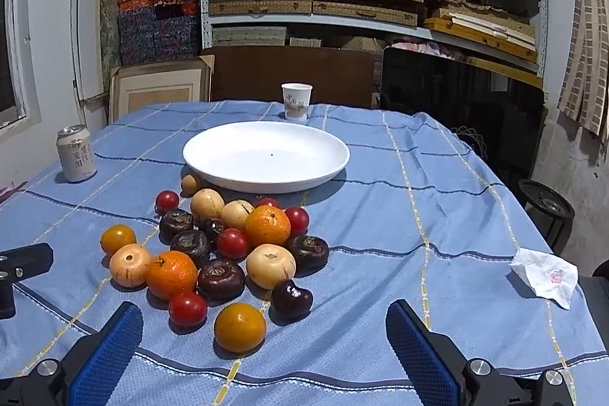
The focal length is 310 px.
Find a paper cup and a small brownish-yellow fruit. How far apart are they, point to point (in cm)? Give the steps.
Paper cup: at (294, 94), depth ≈ 65.9 cm
Small brownish-yellow fruit: at (207, 203), depth ≈ 34.1 cm
Gap across the image ≈ 30.0 cm
Depth gap = 65.9 - 34.1 = 31.8 cm
Straight-line distance = sqrt(gap across the image^2 + depth gap^2) = sqrt(30.0^2 + 31.8^2) = 43.7 cm
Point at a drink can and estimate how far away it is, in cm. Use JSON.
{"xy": [75, 152], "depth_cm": 42.4}
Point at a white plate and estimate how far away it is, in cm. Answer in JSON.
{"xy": [239, 156], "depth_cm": 50.1}
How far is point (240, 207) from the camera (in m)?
0.329
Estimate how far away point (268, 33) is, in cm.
136.5
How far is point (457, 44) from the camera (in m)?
1.137
